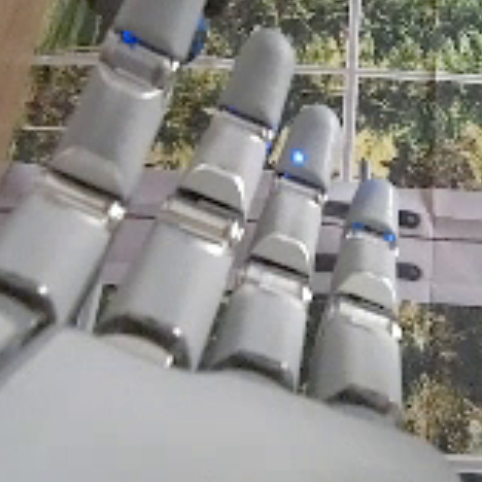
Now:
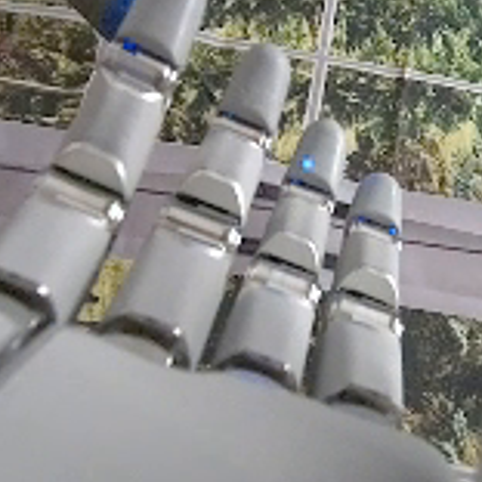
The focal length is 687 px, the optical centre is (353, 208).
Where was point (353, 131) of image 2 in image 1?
[390, 138]
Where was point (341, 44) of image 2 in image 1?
[369, 56]
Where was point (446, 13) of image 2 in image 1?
[469, 14]
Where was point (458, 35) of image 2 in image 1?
out of view
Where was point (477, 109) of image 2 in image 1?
out of view
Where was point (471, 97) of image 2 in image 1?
out of view
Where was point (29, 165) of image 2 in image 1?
hidden
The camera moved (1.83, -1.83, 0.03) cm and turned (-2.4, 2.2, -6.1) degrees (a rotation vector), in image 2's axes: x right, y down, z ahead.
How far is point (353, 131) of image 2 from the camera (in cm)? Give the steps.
Match in image 1: (390, 138)
Lens distortion: small, but non-square pixels can throw off triangulation
Depth ≈ 63.0 cm
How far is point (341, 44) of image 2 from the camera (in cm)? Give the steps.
Match in image 1: (369, 56)
Lens distortion: small, but non-square pixels can throw off triangulation
Depth ≈ 67.0 cm
